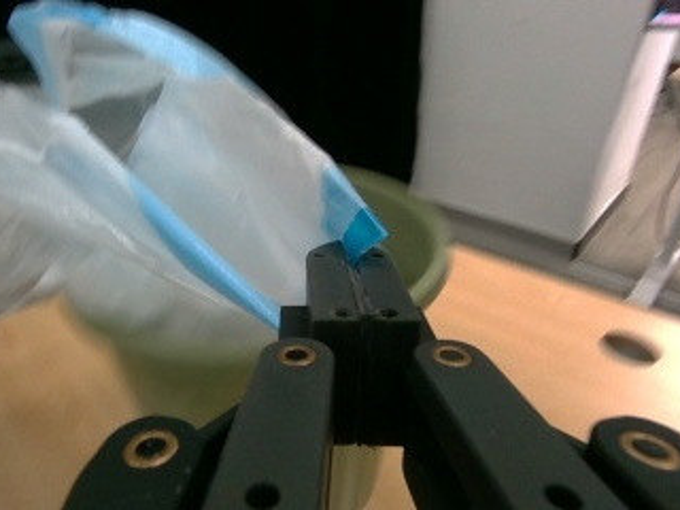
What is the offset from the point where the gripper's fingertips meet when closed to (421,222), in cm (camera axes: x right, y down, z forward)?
(4.9, -2.6, 17.5)

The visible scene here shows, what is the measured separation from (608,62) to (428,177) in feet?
2.54

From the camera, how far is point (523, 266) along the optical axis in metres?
1.80

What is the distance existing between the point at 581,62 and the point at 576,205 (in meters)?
0.50

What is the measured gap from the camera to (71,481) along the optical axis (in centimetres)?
33.4

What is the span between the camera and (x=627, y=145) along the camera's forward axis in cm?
199.5

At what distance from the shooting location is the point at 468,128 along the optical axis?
1909mm

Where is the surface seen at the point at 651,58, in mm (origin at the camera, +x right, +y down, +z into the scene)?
(1095, -695, 1710)

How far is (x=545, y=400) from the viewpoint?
0.42m

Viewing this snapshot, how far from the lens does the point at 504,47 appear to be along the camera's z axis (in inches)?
67.46

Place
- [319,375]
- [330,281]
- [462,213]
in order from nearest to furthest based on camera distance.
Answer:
[319,375] → [330,281] → [462,213]

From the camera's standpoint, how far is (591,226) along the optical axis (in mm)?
1945

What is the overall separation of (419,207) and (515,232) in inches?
70.77

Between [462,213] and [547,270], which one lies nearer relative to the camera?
[547,270]

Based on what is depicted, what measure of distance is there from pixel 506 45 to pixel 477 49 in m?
0.11

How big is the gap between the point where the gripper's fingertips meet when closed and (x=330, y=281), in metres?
0.02

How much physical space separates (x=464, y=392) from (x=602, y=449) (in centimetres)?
1.7

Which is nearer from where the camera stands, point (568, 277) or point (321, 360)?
point (321, 360)

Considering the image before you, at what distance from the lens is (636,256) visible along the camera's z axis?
6.143 ft

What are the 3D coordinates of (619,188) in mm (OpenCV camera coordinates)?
(1259, -303, 2182)

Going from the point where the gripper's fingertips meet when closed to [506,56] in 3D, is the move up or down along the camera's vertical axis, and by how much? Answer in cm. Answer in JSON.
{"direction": "up", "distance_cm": 72.9}

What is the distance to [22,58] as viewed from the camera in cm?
25.3

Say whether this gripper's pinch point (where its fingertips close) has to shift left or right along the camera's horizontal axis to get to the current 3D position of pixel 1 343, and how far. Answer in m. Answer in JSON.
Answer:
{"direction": "left", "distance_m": 0.363}

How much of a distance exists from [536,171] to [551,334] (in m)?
1.49

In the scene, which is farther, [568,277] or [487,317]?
[568,277]

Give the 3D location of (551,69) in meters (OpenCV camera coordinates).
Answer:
(0.732, -0.648, 1.659)

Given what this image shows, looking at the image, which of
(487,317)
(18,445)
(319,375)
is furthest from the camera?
(487,317)
